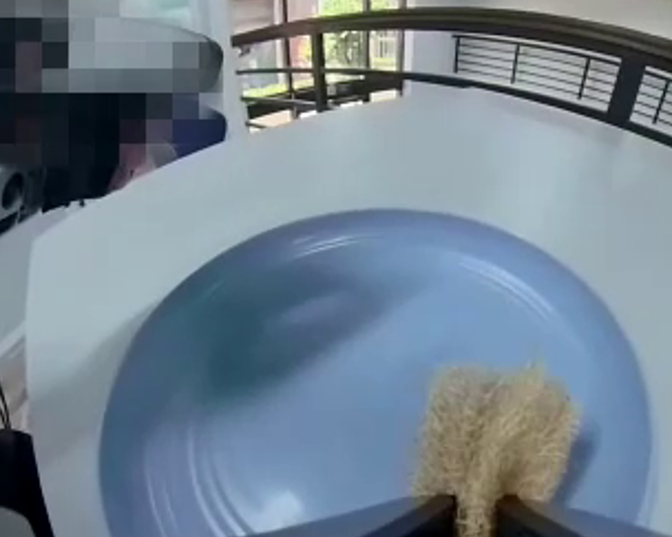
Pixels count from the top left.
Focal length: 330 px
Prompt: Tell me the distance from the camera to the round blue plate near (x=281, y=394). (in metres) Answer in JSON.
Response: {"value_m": 0.19}

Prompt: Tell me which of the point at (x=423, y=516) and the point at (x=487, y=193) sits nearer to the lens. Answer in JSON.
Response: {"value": "point at (x=423, y=516)"}

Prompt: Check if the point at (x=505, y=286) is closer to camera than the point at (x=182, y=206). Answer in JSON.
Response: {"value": true}

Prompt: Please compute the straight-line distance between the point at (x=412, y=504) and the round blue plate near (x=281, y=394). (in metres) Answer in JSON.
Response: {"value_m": 0.12}

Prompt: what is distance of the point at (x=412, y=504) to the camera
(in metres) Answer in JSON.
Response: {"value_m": 0.08}

